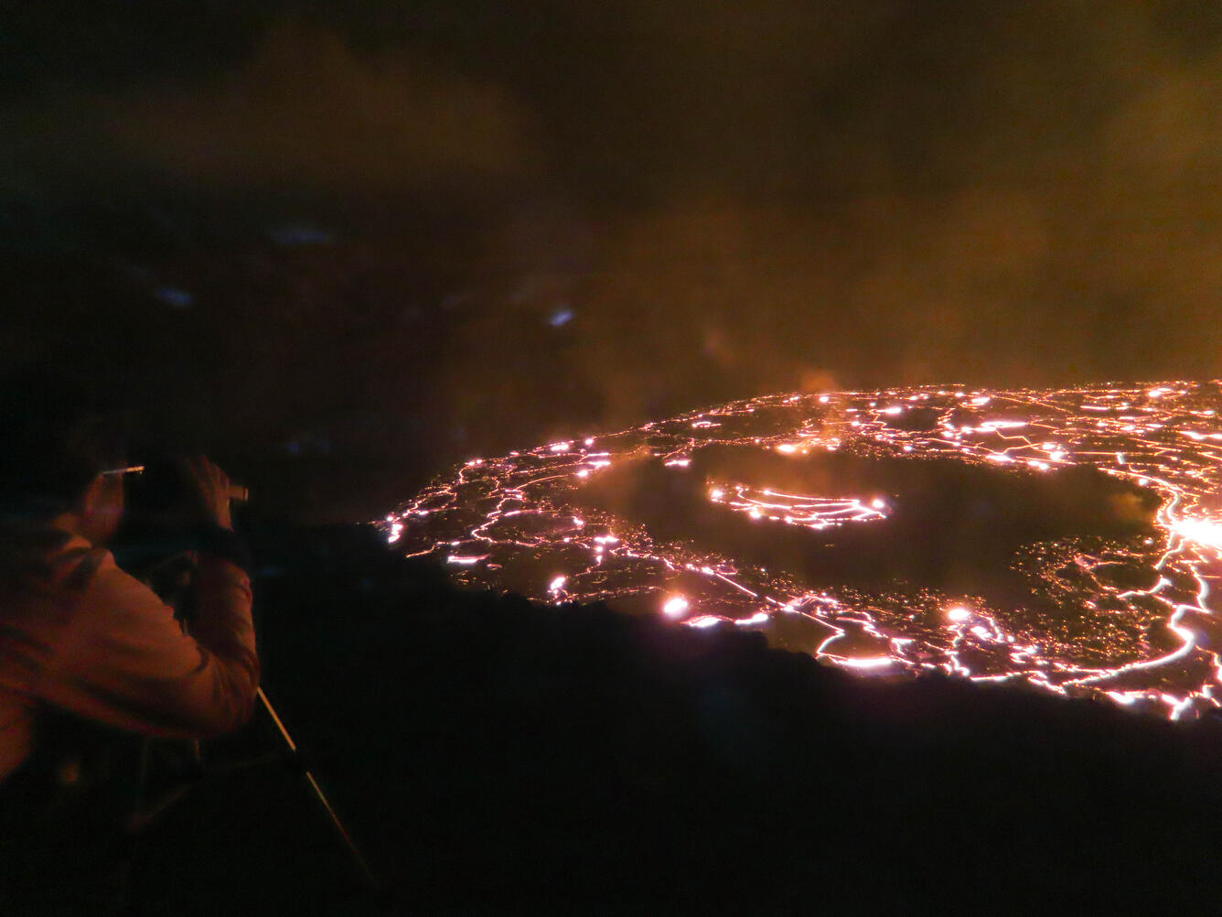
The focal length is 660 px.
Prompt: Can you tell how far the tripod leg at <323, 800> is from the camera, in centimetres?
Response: 118.3 cm

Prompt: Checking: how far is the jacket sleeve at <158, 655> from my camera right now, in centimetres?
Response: 83.4 cm

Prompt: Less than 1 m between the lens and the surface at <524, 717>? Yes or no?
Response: no

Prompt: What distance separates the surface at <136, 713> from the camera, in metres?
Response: 0.837 m

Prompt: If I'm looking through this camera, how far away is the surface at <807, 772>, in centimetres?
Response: 136.7 cm

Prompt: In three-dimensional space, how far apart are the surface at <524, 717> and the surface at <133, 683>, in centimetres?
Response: 88.2 cm

